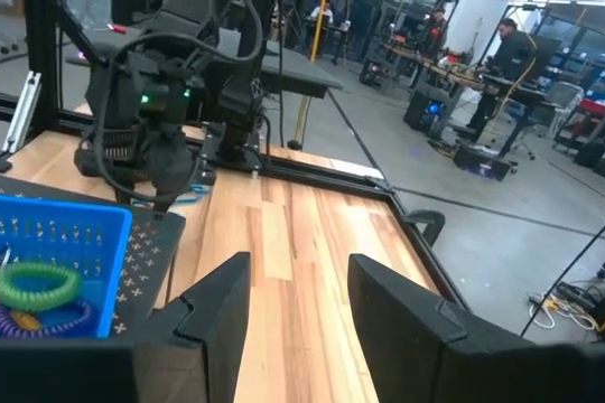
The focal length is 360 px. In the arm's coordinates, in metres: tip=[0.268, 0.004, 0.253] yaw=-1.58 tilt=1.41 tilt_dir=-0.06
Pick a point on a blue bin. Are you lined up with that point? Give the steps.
Blue bin: pixel (65, 234)
Going straight down, the gripper lands: below the image
Offset right in the image ~ -0.125 m
Offset up in the image ~ 0.114 m
Image right, in the arm's axes = (cos(yaw), sin(yaw)) = (cos(-1.58), sin(-1.58)) = (-0.009, -1.000)
Image up, in the arm's axes = (-sin(yaw), cos(yaw)) = (1.000, -0.009)
Move = offset right * image right + offset up * image up = -0.125 * (-0.009, -1.000) + 0.114 * (1.000, -0.009) = (0.115, 0.124) m
Target = tip + move = (0.268, 0.004) + (0.115, 0.124) = (0.383, 0.128) m
Distance to move = sqrt(0.115**2 + 0.124**2) = 0.169 m
Lined up (within 0.02 m)? 0.169 >= 0.02, so no
